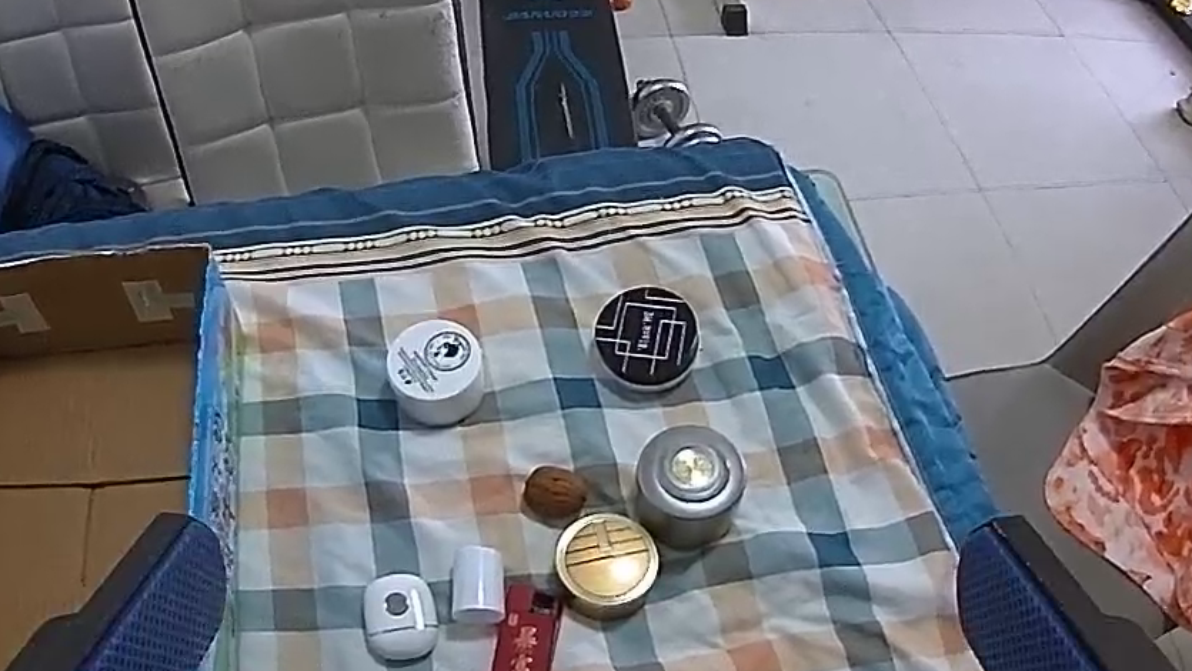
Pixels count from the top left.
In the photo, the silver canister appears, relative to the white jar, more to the right.
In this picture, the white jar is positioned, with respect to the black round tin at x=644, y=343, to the left.
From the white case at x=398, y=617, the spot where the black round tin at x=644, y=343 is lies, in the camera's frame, 16.1 cm right, 16.6 cm up and 12.5 cm forward.
